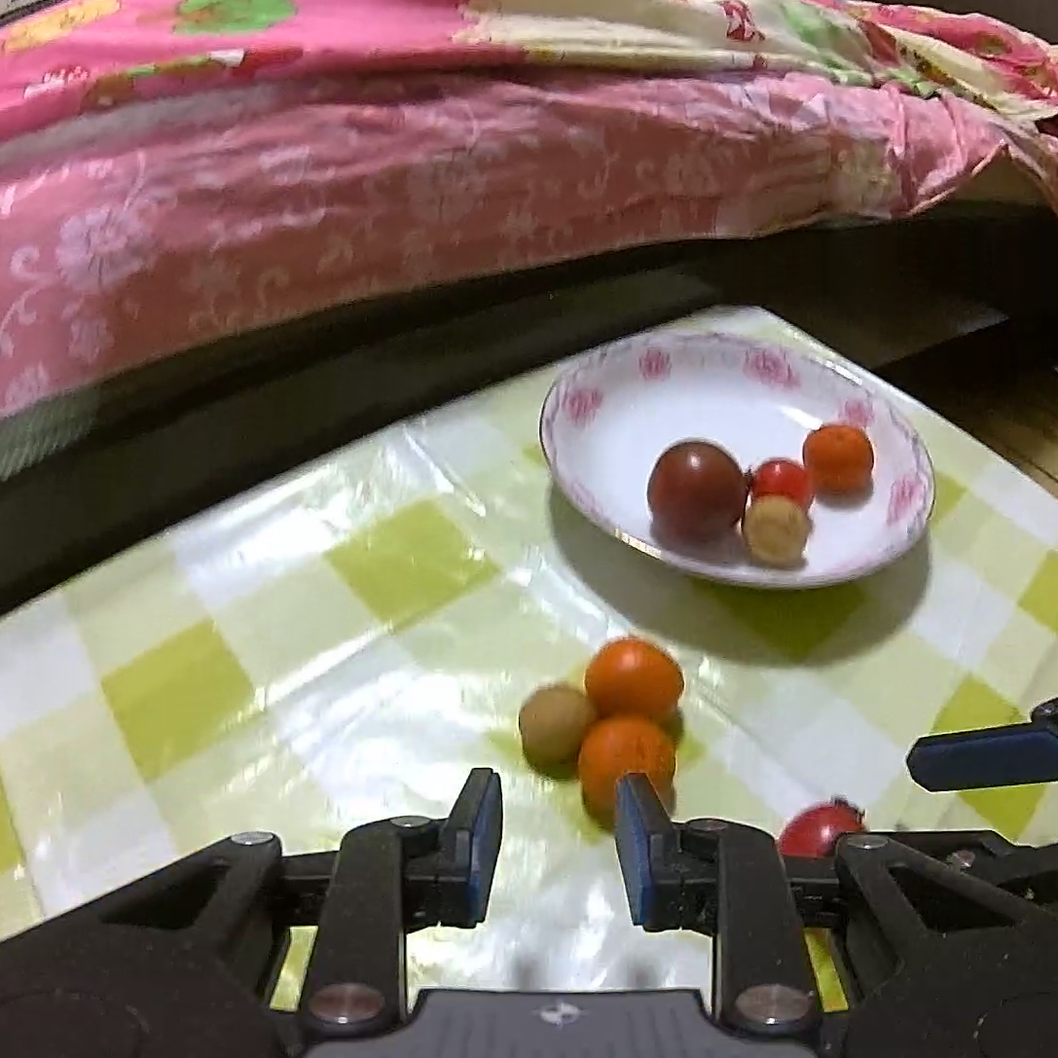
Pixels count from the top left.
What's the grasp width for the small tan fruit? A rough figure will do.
Probably around 2 centimeters.
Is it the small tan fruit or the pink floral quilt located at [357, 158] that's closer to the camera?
That would be the small tan fruit.
